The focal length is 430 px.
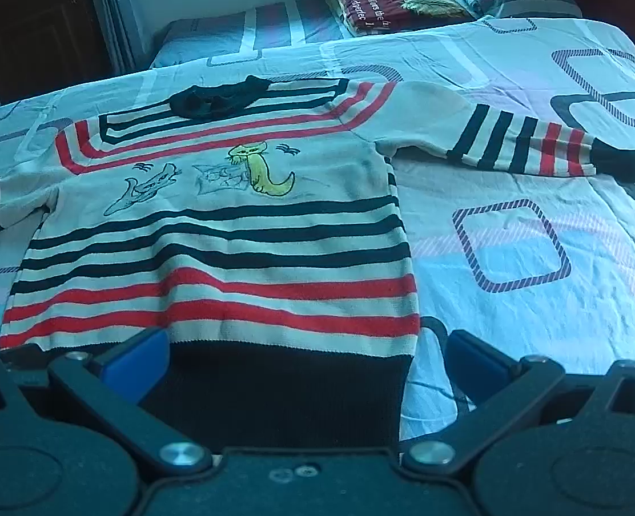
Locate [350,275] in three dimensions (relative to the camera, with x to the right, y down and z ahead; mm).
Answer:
(29, 15, 372)

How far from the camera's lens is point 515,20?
0.73 m

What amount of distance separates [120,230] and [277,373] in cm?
24.7

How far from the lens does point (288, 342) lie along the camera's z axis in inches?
12.86

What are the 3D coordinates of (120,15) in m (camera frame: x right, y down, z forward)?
(-0.956, -1.161, 1.656)

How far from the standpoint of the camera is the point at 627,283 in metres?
0.34

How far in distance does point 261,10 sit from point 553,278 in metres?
1.99

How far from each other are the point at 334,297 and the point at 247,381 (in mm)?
102

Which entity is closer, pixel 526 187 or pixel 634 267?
pixel 634 267

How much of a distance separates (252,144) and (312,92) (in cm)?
14.9

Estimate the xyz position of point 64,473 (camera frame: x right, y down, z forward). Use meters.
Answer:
(-0.037, 0.032, 0.049)

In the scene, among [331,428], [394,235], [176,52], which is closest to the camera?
[331,428]

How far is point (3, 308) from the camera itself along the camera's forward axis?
14.77 inches

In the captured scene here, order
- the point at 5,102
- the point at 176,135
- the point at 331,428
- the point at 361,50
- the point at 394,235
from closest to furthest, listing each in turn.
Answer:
the point at 331,428 < the point at 394,235 < the point at 176,135 < the point at 361,50 < the point at 5,102

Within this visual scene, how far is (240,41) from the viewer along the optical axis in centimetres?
156.3

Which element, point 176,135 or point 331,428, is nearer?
point 331,428

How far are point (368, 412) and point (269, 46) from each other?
155.2 centimetres

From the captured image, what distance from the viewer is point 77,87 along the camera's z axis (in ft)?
2.43

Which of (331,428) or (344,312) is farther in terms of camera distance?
(344,312)

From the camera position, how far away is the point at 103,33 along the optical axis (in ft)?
5.74

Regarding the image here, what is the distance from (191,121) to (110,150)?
0.422 feet

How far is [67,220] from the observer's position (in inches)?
17.85

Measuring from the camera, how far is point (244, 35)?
1622mm
